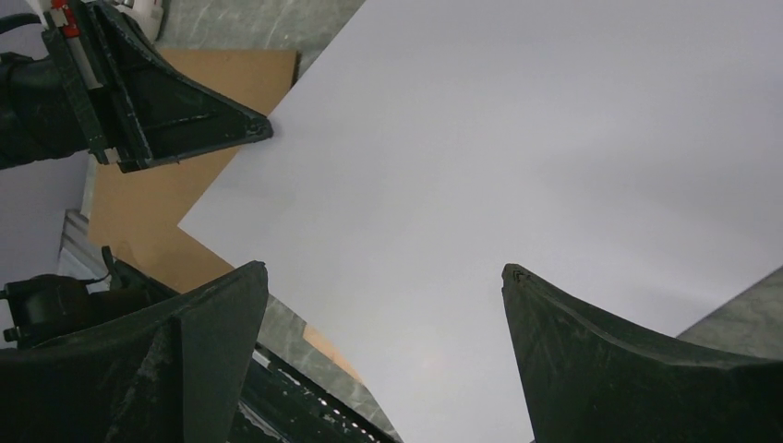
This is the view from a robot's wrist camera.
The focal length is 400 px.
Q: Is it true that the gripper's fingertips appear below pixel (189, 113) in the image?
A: Yes.
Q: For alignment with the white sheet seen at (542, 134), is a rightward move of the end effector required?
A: Yes.
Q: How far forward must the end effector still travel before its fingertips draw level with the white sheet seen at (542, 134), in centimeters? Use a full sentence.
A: The remaining forward travel before the fingers are even with the white sheet seen at (542, 134) is 14.9 centimeters.
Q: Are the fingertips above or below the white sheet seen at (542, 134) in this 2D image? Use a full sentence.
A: The fingertips appear below the white sheet seen at (542, 134) in the 2D image.
